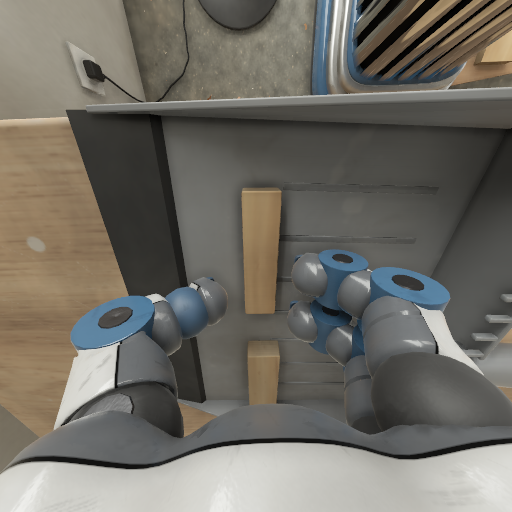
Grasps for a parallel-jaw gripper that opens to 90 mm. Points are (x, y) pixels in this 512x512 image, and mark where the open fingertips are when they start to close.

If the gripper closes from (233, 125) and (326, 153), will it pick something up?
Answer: No

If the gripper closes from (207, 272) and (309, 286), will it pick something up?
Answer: Yes

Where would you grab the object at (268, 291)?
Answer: [[227, 254], [293, 254]]

